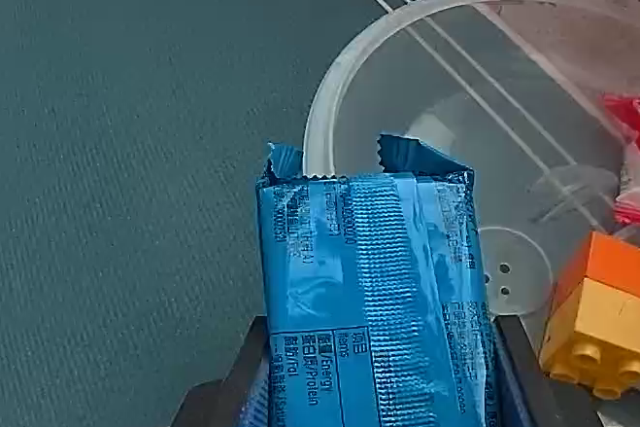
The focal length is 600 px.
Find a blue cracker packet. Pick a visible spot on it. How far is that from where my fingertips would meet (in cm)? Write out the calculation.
Where the fingertips would meet: pixel (391, 332), depth ≈ 13.1 cm
Blue cracker packet: pixel (385, 411), depth ≈ 9.8 cm
Ahead = object depth − fingertip depth = 9.8 − 13.1 = -3.3 cm
Right of the fingertips ≈ -0.1 cm
Down from the fingertips ≈ 0.6 cm
Distance = √(ahead² + right² + down²) = √((-3.3)² + (-0.1)² + 0.6²) = 3.4 cm
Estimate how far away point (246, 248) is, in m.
0.198
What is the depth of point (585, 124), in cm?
26.5
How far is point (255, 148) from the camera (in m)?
0.226
